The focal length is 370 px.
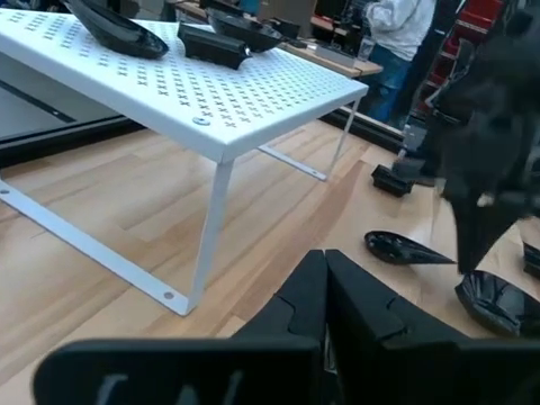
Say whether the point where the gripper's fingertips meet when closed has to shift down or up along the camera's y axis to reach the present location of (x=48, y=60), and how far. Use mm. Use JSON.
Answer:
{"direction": "up", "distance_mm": 106}

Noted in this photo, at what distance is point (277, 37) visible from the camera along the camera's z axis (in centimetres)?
40.0

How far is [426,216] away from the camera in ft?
1.692

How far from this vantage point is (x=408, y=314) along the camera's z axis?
0.064m

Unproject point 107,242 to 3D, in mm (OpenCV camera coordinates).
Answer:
(-133, 33, 308)

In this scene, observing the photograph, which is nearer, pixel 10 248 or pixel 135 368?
pixel 135 368

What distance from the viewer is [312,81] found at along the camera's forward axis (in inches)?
14.70

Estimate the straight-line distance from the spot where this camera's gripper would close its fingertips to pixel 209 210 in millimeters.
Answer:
128

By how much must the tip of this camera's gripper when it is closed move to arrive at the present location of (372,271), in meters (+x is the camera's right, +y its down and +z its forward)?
(0.090, 0.051, 0.262)

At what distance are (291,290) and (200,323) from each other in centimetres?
20.7

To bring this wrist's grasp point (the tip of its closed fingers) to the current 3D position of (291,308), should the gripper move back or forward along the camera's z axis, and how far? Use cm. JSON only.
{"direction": "back", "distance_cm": 4.0}

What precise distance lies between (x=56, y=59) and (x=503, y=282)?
431mm

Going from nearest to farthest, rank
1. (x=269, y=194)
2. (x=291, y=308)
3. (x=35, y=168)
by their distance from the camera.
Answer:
(x=291, y=308) → (x=35, y=168) → (x=269, y=194)

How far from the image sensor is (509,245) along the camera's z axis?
0.509 metres

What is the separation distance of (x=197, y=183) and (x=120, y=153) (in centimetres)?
9.7

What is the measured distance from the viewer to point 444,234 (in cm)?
48.3

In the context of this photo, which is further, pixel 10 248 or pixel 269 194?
pixel 269 194

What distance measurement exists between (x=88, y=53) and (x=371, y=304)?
0.850 ft

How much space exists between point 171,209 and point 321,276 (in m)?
0.305

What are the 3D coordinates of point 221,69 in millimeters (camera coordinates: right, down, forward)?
(-41, -114, 314)

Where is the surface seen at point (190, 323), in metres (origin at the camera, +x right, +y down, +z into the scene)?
(-0.056, 0.086, 0.262)

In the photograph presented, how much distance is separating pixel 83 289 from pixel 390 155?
1.932ft

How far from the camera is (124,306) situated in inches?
10.24

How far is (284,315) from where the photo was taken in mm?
66

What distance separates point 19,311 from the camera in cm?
23.7

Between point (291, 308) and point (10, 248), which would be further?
point (10, 248)

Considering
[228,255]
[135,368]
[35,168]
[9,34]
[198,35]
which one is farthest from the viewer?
[35,168]
